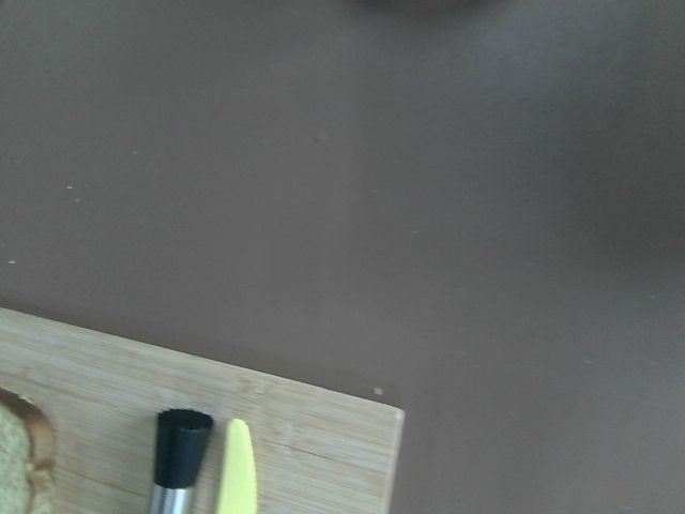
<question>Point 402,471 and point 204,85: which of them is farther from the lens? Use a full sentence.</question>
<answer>As for point 402,471 and point 204,85, the farther away is point 204,85.</answer>
